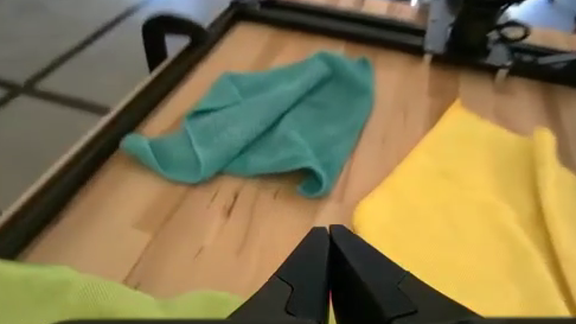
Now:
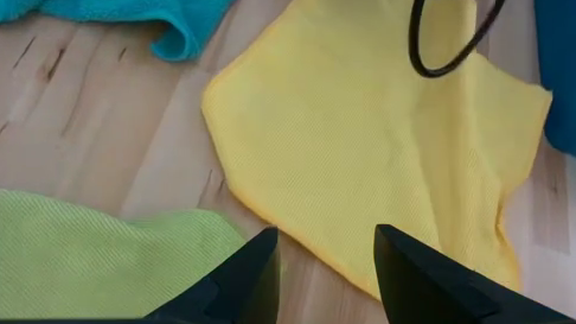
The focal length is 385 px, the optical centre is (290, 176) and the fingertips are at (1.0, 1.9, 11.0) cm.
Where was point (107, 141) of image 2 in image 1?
[270, 257]
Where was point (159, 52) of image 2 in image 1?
[303, 191]
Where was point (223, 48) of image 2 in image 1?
[348, 184]
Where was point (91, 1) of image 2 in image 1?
[256, 162]
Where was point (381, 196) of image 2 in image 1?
[510, 293]
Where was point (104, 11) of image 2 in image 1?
[265, 167]
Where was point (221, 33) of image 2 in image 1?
[345, 174]
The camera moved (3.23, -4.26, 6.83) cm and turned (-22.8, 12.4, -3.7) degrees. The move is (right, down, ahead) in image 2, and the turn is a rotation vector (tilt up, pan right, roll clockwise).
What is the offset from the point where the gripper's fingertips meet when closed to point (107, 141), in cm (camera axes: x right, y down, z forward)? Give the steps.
Same point in image 1: (270, 257)
Lens distortion: small
With the camera's turn undone = (270, 257) rotated by (22.8, -12.4, 3.7) degrees = (183, 97)
Parallax in x = 183 − 107 = 76 px
Pixels from centre = 183 − 290 = -107 px
Depth = (focal length × move right − pixels from centre × move ahead) ÷ parallax = (385 × 3.23 − (-107) × 6.83) ÷ 76 = (1243.55 − (-730.81)) ÷ 76 = 1974.36 ÷ 76 = 26.0 cm
Right of the camera = (x − centre x) × depth ÷ focal length = (107 − 290) × 26.0 ÷ 385 = -12.4 cm
Down from the camera = (y − centre y) × depth ÷ focal length = (141 − 176) × 26.0 ÷ 385 = -2.4 cm
Offset = (right, down, depth) − fingertips = (-12.4, -2.4, 26.0) − (1.0, 1.9, 11.0) = (-13.4, -4.3, 15.0) cm
Between the fingers? no
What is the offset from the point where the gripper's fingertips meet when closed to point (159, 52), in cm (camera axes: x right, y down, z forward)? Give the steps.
Same point in image 1: (303, 191)
Lens distortion: small
With the camera's turn undone = (303, 191) rotated by (22.8, -12.4, 3.7) degrees = (220, 28)
Parallax in x = 220 − 159 = 61 px
Pixels from centre = 220 − 290 = -70 px
Depth = (focal length × move right − pixels from centre × move ahead) ÷ parallax = (385 × 3.23 − (-70) × 6.83) ÷ 61 = (1243.55 − (-478.1)) ÷ 61 = 1721.65 ÷ 61 = 28.2 cm
Right of the camera = (x − centre x) × depth ÷ focal length = (159 − 290) × 28.2 ÷ 385 = -9.6 cm
Down from the camera = (y − centre y) × depth ÷ focal length = (52 − 176) × 28.2 ÷ 385 = -9.1 cm
Offset = (right, down, depth) − fingertips = (-9.6, -9.1, 28.2) − (1.0, 1.9, 11.0) = (-10.6, -11.0, 17.2) cm
Between the fingers? no
